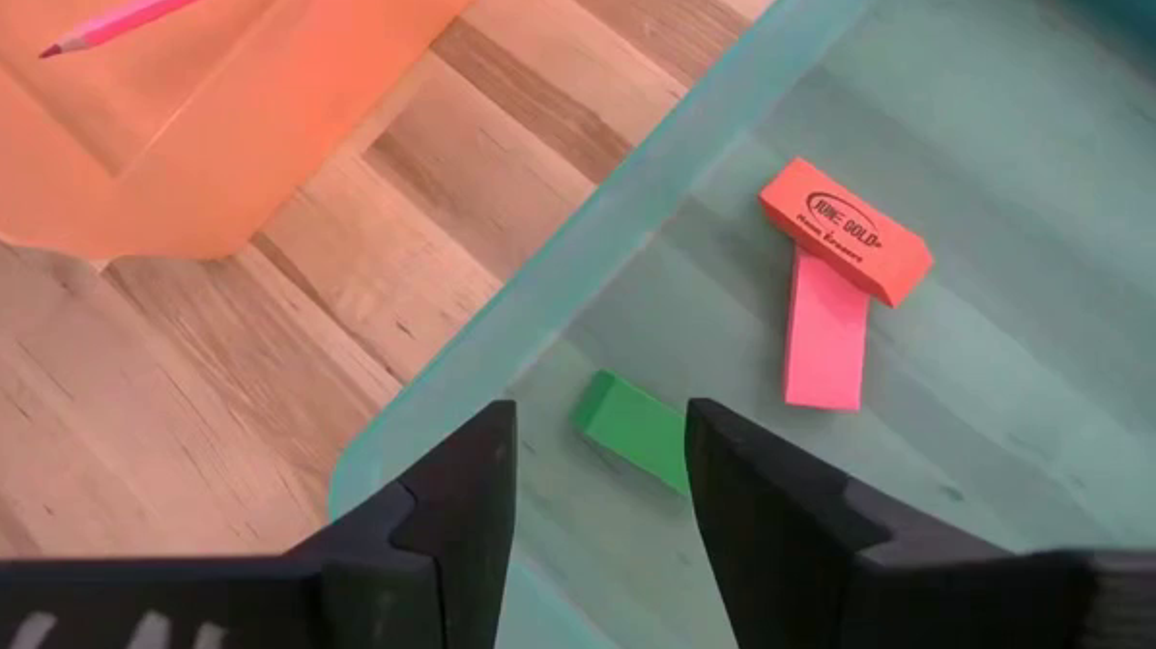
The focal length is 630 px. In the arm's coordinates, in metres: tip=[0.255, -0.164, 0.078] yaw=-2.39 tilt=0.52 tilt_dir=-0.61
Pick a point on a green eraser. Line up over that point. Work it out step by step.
Green eraser: at (633, 429)
Going straight down, the gripper lands at: (615, 419)
Error right in the picture ≈ 0.006 m
Error up in the picture ≈ -0.003 m
Picture right, in the arm's axes = (cos(yaw), sin(yaw)) = (cos(-2.39), sin(-2.39)) = (-0.731, -0.683)
Picture up, in the arm's axes = (-sin(yaw), cos(yaw)) = (0.683, -0.731)
Move = error right × picture right + error up × picture up = 0.006 × (-0.731, -0.683) + (-0.003) × (0.683, -0.731) = (-0.006, -0.002) m
Goal = tip + move = (0.255, -0.164) + (-0.006, -0.002) = (0.249, -0.166) m
Length of the move = √((-0.006)² + (-0.002)²) = 0.006 m
Lined up already (within 0.02 m)? 0.006 < 0.02, so yes
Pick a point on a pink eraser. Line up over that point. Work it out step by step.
Pink eraser: at (824, 333)
Going straight down, the gripper lands at: (615, 419)
Error right in the picture ≈ 0.062 m
Error up in the picture ≈ 0.025 m
Picture right, in the arm's axes = (cos(yaw), sin(yaw)) = (cos(-2.39), sin(-2.39)) = (-0.731, -0.683)
Picture up, in the arm's axes = (-sin(yaw), cos(yaw)) = (0.683, -0.731)
Move = error right × picture right + error up × picture up = 0.062 × (-0.731, -0.683) + 0.025 × (0.683, -0.731) = (-0.028, -0.061) m
Goal = tip + move = (0.255, -0.164) + (-0.028, -0.061) = (0.227, -0.225) m
Length of the move = √((-0.028)² + (-0.061)²) = 0.067 m
Lined up already (within 0.02 m)? 0.067 ≥ 0.02, so no
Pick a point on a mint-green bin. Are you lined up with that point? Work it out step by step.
Mint-green bin: at (1002, 199)
Going straight down, the gripper lands at: (615, 419)
Error right in the picture ≈ 0.120 m
Error up in the picture ≈ 0.067 m
Picture right, in the arm's axes = (cos(yaw), sin(yaw)) = (cos(-2.39), sin(-2.39)) = (-0.731, -0.683)
Picture up, in the arm's axes = (-sin(yaw), cos(yaw)) = (0.683, -0.731)
Move = error right × picture right + error up × picture up = 0.120 × (-0.731, -0.683) + 0.067 × (0.683, -0.731) = (-0.042, -0.131) m
Goal = tip + move = (0.255, -0.164) + (-0.042, -0.131) = (0.213, -0.295) m
Length of the move = √((-0.042)² + (-0.131)²) = 0.138 m
Lined up (within 0.02 m)? 0.138 ≥ 0.02, so no
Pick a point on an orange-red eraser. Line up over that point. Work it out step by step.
Orange-red eraser: at (843, 228)
Going straight down, the gripper lands at: (615, 419)
Error right in the picture ≈ 0.067 m
Error up in the picture ≈ 0.055 m
Picture right, in the arm's axes = (cos(yaw), sin(yaw)) = (cos(-2.39), sin(-2.39)) = (-0.731, -0.683)
Picture up, in the arm's axes = (-sin(yaw), cos(yaw)) = (0.683, -0.731)
Move = error right × picture right + error up × picture up = 0.067 × (-0.731, -0.683) + 0.055 × (0.683, -0.731) = (-0.011, -0.086) m
Goal = tip + move = (0.255, -0.164) + (-0.011, -0.086) = (0.244, -0.250) m
Length of the move = √((-0.011)² + (-0.086)²) = 0.087 m
Lined up already (within 0.02 m)? 0.087 ≥ 0.02, so no
